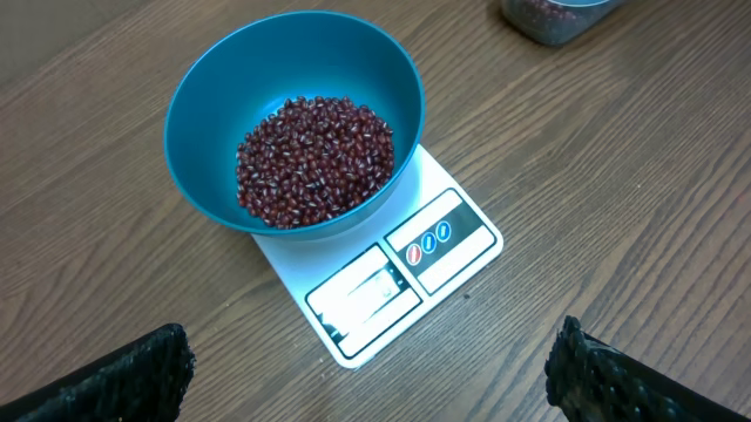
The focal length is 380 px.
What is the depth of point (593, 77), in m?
0.35
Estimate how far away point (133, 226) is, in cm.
33.4
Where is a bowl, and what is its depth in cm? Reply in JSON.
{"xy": [311, 53], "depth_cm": 29.6}
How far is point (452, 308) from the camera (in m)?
0.28
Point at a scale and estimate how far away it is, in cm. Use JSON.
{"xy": [366, 277], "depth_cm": 28.2}
